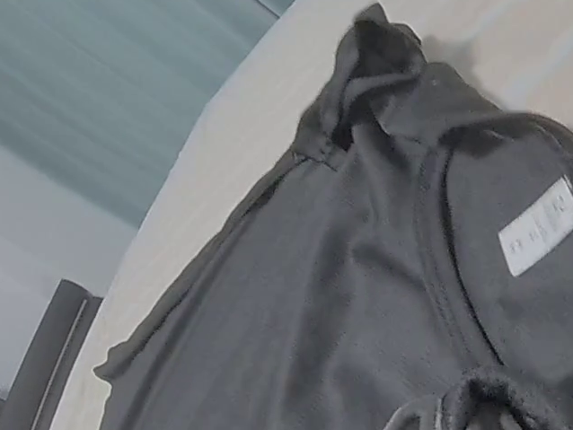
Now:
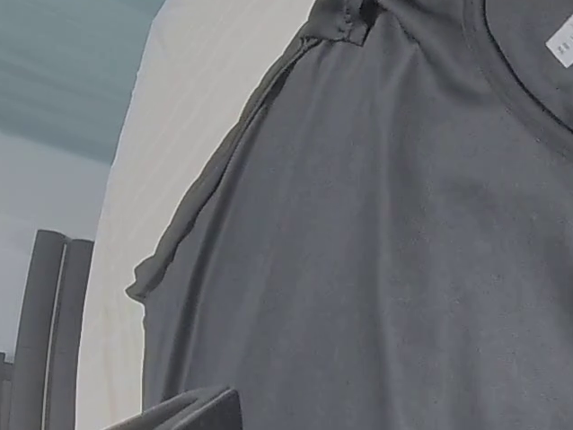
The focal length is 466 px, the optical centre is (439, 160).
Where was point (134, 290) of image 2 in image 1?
[103, 371]
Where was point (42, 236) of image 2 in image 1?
[64, 286]
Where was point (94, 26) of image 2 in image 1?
[154, 96]
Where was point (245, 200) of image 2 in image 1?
[201, 323]
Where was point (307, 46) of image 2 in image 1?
[296, 161]
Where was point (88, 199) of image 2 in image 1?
[108, 264]
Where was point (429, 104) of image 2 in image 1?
[364, 280]
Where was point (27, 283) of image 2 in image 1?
[37, 324]
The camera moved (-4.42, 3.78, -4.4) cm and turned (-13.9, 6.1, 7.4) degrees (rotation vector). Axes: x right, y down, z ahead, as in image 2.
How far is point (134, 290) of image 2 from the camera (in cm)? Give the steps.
Same point in image 1: (103, 371)
Lens distortion: too large to triangulate
Estimated depth ≈ 51.1 cm
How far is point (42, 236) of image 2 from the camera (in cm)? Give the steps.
Same point in image 1: (64, 286)
Lens distortion: too large to triangulate
Estimated depth ≈ 184.9 cm
